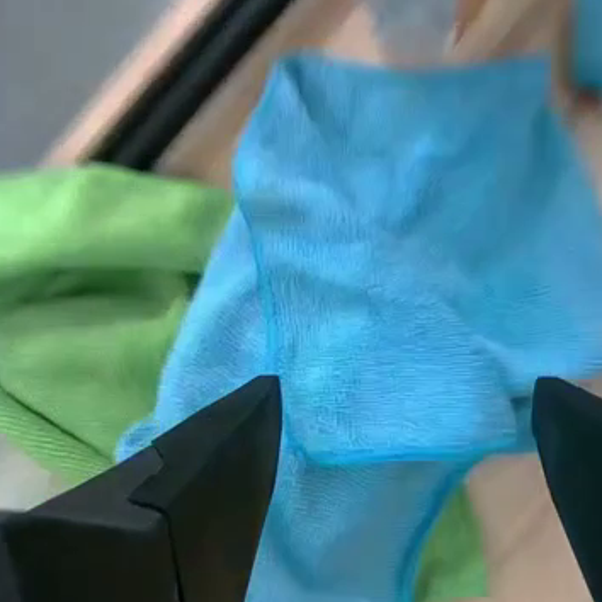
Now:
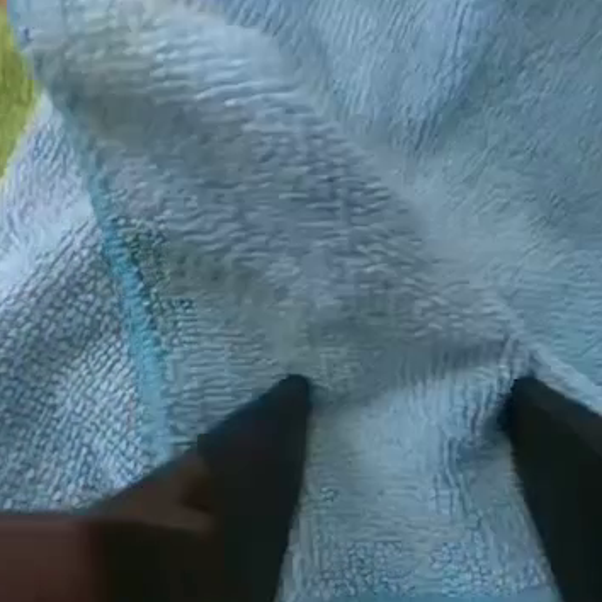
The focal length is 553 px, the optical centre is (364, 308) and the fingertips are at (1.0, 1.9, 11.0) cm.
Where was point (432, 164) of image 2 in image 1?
[408, 239]
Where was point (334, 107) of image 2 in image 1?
[361, 215]
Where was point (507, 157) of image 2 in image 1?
[440, 236]
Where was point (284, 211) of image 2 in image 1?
[341, 254]
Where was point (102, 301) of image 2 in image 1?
[257, 303]
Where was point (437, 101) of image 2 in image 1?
[406, 212]
